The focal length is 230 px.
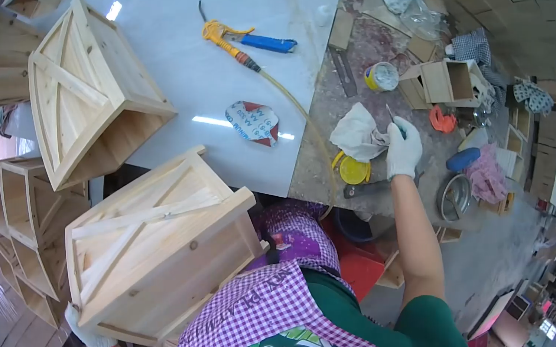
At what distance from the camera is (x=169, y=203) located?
360 mm

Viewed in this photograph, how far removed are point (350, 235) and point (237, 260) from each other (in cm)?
74.5

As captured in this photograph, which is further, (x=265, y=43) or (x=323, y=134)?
(x=323, y=134)

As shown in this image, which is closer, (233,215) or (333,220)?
(233,215)

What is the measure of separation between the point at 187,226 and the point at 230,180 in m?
0.227

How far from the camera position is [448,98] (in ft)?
1.317

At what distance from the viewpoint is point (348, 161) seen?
585 mm

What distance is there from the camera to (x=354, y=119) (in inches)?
22.10

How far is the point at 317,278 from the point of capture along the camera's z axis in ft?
1.165

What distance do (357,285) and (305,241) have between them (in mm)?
609

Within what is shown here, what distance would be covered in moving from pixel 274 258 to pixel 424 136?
1.872ft

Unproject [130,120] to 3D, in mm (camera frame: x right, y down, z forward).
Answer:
(-350, -130, 452)

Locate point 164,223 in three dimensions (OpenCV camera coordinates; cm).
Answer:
(-18.3, 7.8, 32.8)

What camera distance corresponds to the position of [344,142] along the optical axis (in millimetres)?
565

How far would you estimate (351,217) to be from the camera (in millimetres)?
1015

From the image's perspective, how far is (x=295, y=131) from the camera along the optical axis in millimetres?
543

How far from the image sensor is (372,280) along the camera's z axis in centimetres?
95.4

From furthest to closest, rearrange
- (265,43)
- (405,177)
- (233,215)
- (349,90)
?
(349,90), (265,43), (405,177), (233,215)

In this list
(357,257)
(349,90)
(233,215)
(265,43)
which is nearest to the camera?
(233,215)

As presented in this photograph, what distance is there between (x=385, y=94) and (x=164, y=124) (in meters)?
0.586

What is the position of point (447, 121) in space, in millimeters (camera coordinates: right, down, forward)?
(536, -175, 568)

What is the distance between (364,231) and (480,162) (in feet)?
2.124
